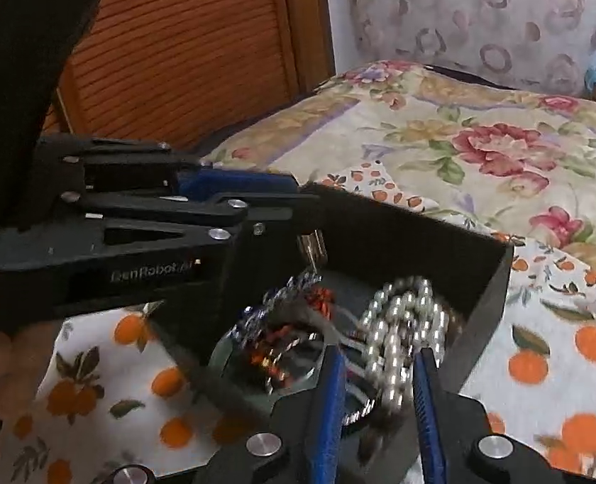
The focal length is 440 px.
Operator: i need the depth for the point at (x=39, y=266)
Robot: 9.9 cm or so.
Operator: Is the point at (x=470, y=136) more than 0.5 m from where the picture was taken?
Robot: yes
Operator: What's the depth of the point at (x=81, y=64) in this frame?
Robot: Close to 80.1 cm.
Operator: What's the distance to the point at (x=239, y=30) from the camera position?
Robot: It's roughly 111.7 cm from the lens.
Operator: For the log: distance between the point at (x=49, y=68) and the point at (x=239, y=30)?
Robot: Approximately 116.2 cm.
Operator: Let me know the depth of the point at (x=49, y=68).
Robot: 9.5 cm from the camera.
